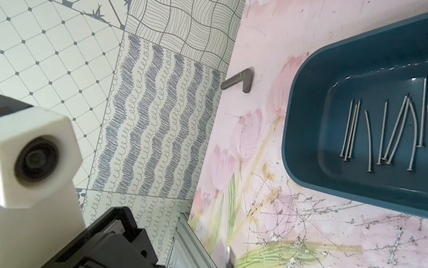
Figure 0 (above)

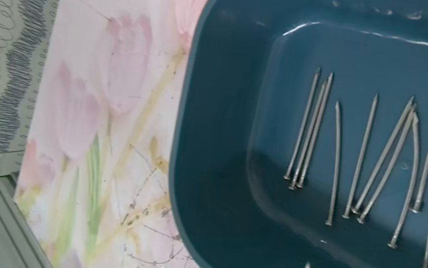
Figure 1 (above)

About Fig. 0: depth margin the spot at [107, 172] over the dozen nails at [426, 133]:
0.355 m.
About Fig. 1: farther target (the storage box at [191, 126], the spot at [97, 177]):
The spot at [97, 177].
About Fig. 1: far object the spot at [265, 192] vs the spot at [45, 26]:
The spot at [45, 26].
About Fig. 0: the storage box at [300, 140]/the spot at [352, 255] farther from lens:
The storage box at [300, 140].
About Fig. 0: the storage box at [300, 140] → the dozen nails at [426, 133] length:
0.137 m.
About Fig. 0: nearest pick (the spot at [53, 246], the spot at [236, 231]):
The spot at [53, 246].
